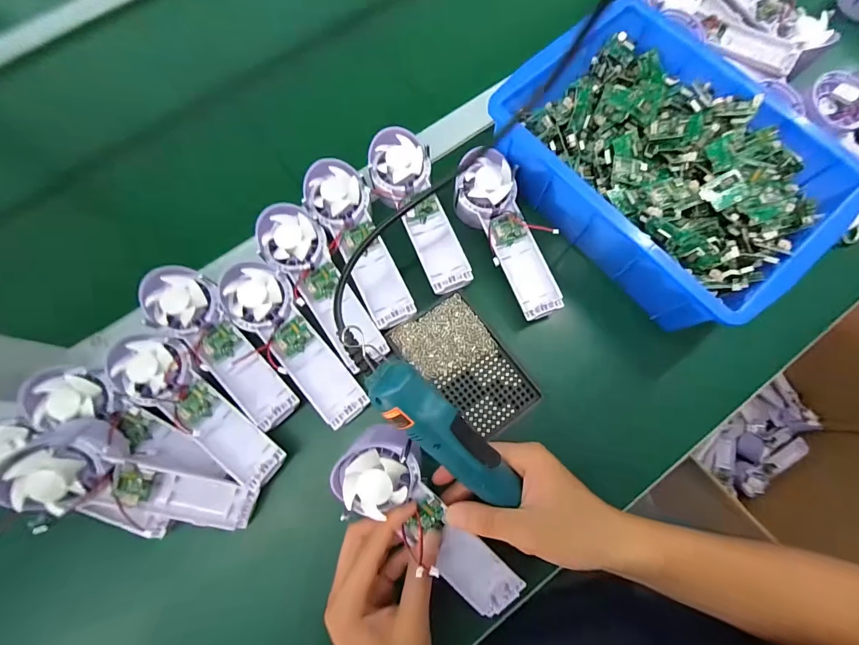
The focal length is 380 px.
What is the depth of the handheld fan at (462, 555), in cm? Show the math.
Edges: (351, 445), (502, 612)
True size ~ 17.5 cm
Size in pixels = sqrt((502 - 351)**2 + (612 - 445)**2) = 225 px
Distance from the camera = focal length * true size / size in pixels = 380 * 17.5 / 225 = 29.6 cm
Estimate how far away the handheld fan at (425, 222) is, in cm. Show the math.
Edges: (386, 127), (446, 294)
True size ~ 17.9 cm
Size in pixels = sqrt((446 - 386)**2 + (294 - 127)**2) = 177 px
Distance from the camera = focal length * true size / size in pixels = 380 * 17.9 / 177 = 38.4 cm
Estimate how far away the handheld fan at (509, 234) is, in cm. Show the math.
Edges: (468, 151), (535, 320)
True size ~ 18.3 cm
Size in pixels = sqrt((535 - 468)**2 + (320 - 151)**2) = 182 px
Distance from the camera = focal length * true size / size in pixels = 380 * 18.3 / 182 = 38.2 cm
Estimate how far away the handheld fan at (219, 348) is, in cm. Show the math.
Edges: (147, 274), (296, 409)
True size ~ 18.3 cm
Size in pixels = sqrt((296 - 147)**2 + (409 - 274)**2) = 201 px
Distance from the camera = focal length * true size / size in pixels = 380 * 18.3 / 201 = 34.6 cm
